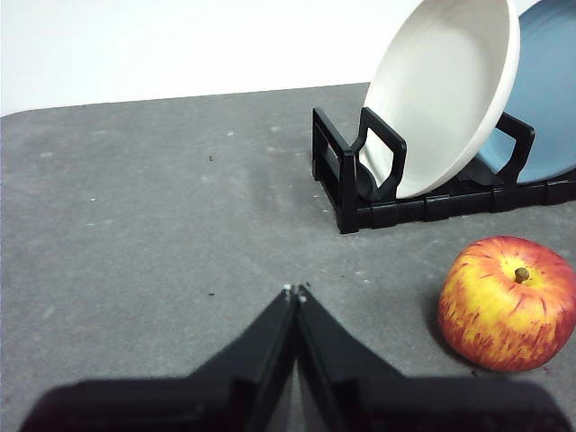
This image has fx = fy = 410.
After a vertical flip of this frame, where would the light blue plate @ (543, 98) appear: right or left? Answer: right
If the robot's rightward approach in the camera view was meant to end in line with the apple, which error did it make, overshot or stopped short? Answer: stopped short
